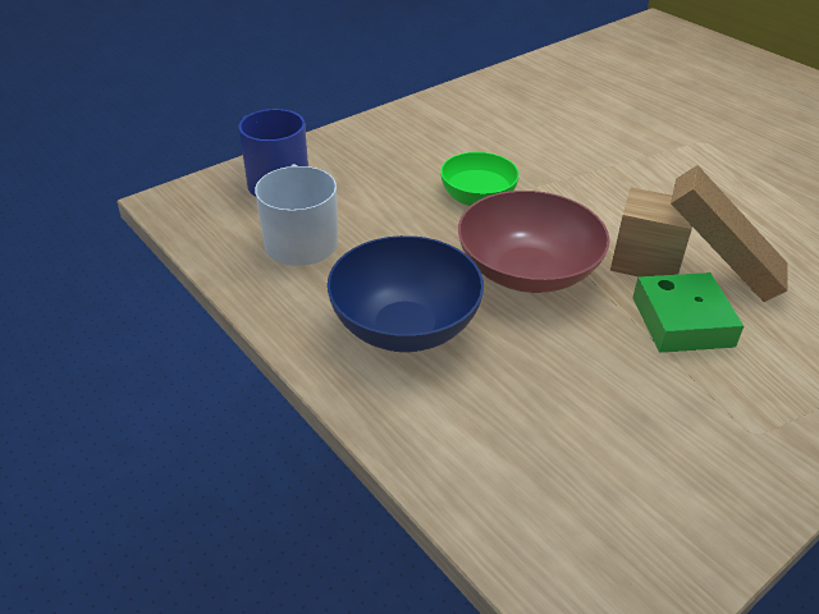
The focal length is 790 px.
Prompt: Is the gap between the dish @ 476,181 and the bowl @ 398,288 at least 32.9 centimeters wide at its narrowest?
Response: no

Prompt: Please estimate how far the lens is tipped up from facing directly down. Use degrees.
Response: 49

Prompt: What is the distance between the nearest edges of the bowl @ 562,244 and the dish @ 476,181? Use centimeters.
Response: 3.8

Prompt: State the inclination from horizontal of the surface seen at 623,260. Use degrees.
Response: 90

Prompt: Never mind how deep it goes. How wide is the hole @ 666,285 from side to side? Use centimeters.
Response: 1.8

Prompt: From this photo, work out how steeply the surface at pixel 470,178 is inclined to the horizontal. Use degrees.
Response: 0

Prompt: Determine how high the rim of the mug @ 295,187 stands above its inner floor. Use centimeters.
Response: 7.5

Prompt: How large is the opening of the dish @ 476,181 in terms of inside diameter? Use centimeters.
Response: 9.9

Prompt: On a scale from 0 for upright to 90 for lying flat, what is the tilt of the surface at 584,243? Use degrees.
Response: 41

